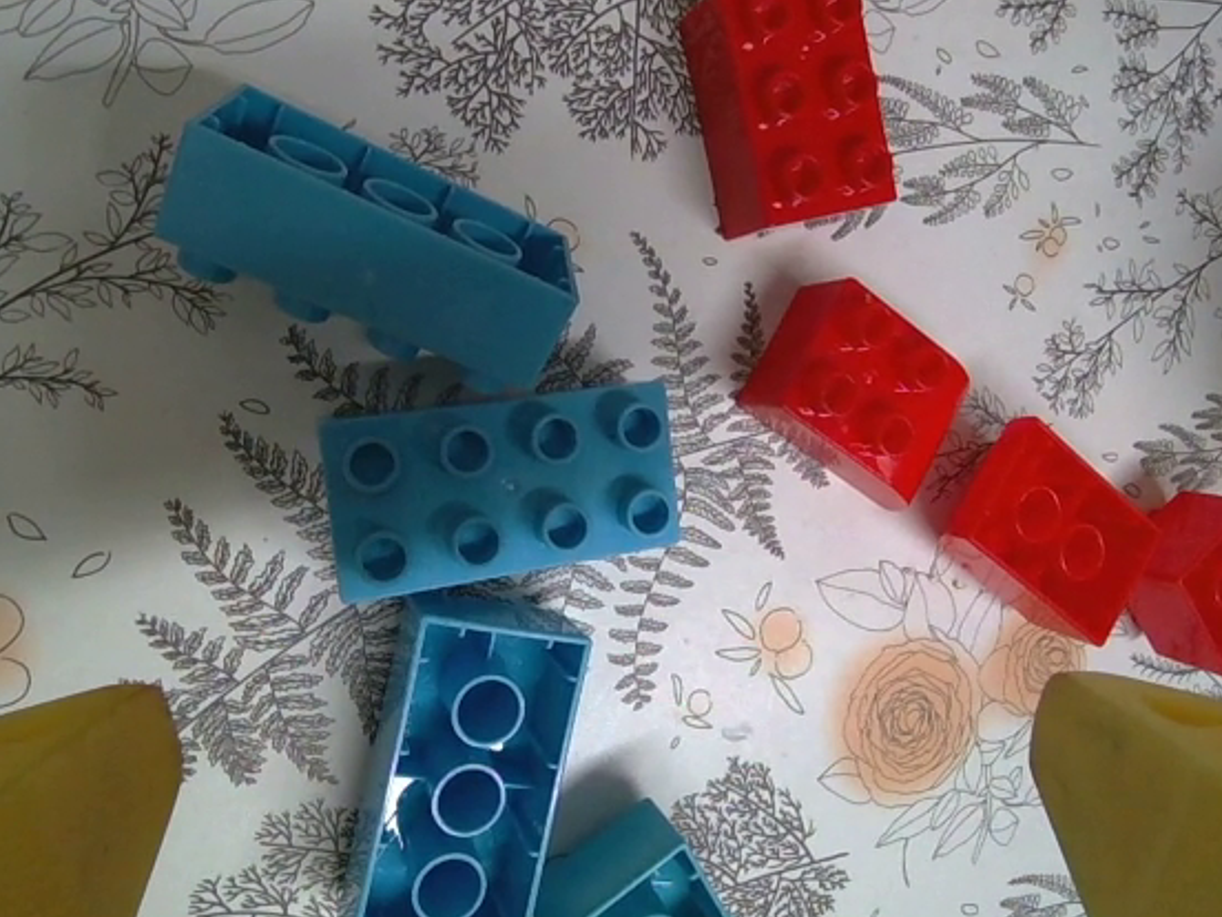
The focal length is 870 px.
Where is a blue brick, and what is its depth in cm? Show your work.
Location: (503, 501)
Edge pixels: (330, 512), (673, 469)
Apparent size = √((673 - 330)² + (512 - 469)²) = 346 px
True size ≈ 6.3 cm
Distance from the camera = focal length · true size / apparent size = 870 · 6.3 / 346 = 15.8 cm
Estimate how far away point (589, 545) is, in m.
0.16
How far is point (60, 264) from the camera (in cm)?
14.9
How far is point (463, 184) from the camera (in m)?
0.17
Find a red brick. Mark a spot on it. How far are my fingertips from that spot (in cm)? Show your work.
Where the fingertips would meet: at (604, 718), depth ≈ 9.4 cm
Red brick: at (784, 98), depth ≈ 16.9 cm
Forward = object depth - fingertip depth = 16.9 - 9.4 = 7.5 cm
Right of the fingertips ≈ 3.7 cm
Down from the fingertips ≈ -9.4 cm
Distance = √(forward² + right² + down²) = √(7.5² + 3.7² + (-9.4)²) = 12.6 cm
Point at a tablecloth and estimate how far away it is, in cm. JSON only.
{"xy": [52, 470], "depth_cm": 14.9}
